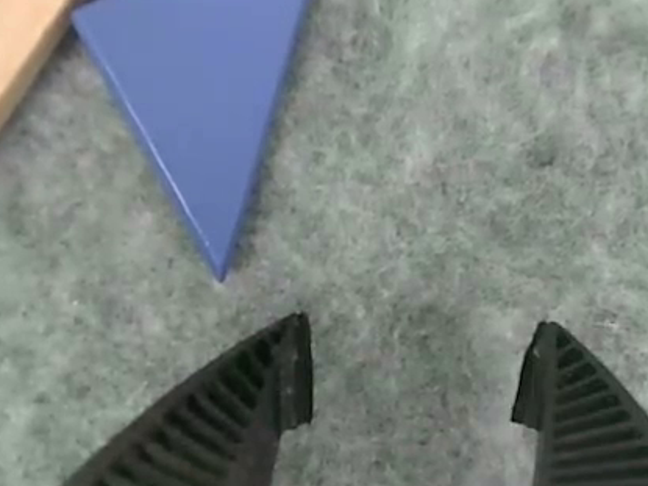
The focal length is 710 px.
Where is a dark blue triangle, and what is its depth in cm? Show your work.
Location: (191, 47)
Opposite edges: (78, 33), (278, 92)
Span in pixels = √((278 − 78)² + (92 − 33)²) = 209 px
Physical span ≈ 3.2 cm
Distance from the camera = focal length × physical span / span in pixels = 710 × 3.2 / 209 = 10.9 cm
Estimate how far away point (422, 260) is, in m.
0.133
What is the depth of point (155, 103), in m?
0.111
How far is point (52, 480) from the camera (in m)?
0.120
